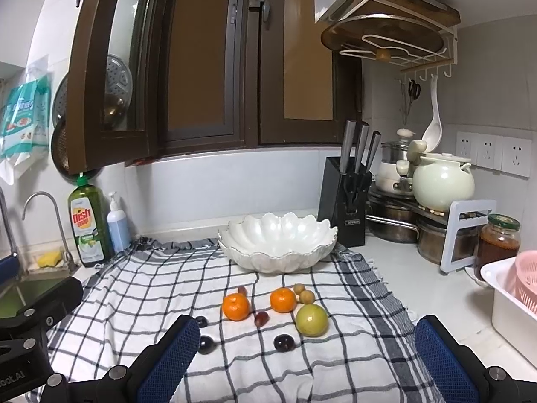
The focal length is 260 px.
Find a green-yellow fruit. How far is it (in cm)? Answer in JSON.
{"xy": [312, 316], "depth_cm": 36.9}
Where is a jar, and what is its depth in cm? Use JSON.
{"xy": [499, 238], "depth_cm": 45.5}
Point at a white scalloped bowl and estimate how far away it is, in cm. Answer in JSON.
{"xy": [271, 243], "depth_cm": 70.9}
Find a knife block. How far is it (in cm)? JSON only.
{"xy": [345, 191], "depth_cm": 64.5}
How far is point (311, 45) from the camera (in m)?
0.723
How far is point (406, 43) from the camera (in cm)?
46.3
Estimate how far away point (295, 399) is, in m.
0.273
